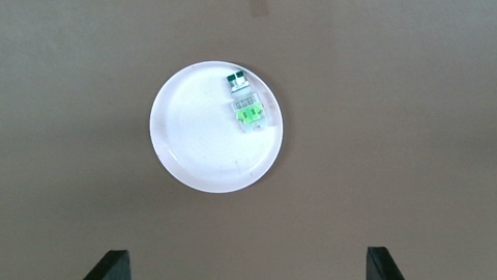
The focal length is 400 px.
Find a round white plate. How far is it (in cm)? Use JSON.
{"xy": [201, 142], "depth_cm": 57.3}
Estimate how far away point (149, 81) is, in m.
0.568
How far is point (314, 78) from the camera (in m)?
0.558
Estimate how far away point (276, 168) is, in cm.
57.8
